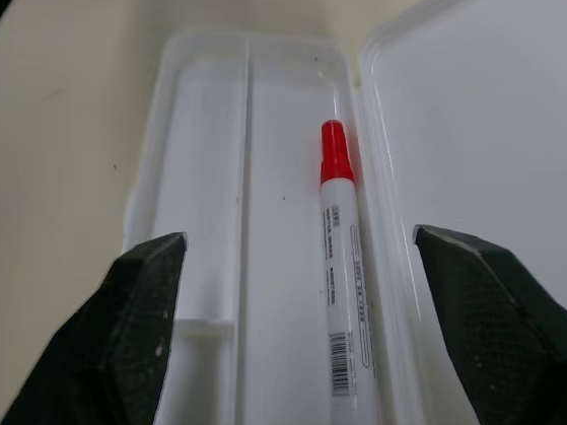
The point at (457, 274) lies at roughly 3.3 inches from the camera.
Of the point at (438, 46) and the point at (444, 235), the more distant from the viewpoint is the point at (438, 46).
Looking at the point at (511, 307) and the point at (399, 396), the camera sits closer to the point at (511, 307).
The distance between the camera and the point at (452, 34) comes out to 6.7 inches.
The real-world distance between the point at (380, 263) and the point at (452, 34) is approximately 4.0 inches.
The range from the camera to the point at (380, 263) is 6.2 inches.
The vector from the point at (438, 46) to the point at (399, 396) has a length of 5.6 inches.
